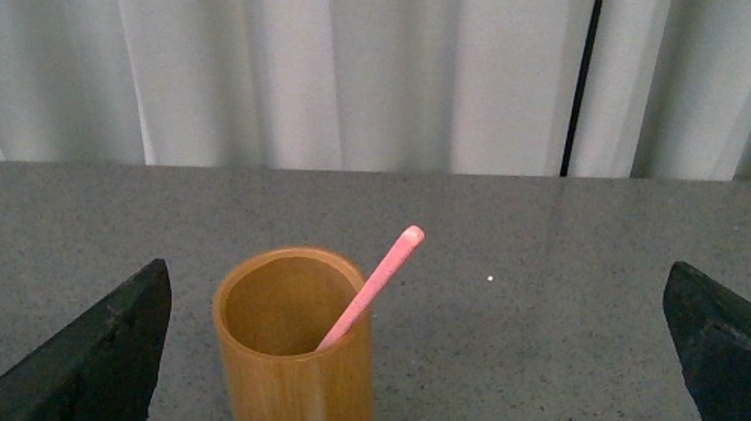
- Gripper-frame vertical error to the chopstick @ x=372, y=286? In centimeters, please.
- 11 cm down
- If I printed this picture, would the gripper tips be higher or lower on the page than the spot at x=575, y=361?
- Higher
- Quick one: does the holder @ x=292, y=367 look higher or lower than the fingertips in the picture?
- Lower
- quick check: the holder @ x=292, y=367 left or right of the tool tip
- Left
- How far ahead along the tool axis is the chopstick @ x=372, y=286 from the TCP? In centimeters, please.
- 11 cm
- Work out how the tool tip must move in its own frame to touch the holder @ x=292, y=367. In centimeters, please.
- 4 cm left, 16 cm down, 11 cm forward
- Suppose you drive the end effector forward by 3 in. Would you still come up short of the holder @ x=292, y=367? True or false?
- True
